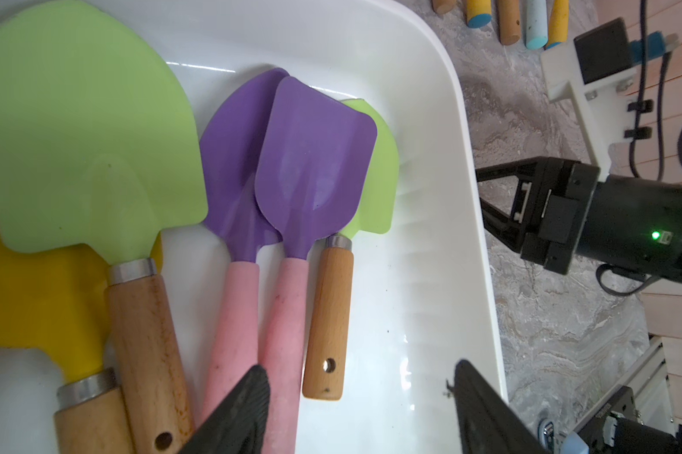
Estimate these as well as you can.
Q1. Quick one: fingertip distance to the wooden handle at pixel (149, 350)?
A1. About 0.094 m.

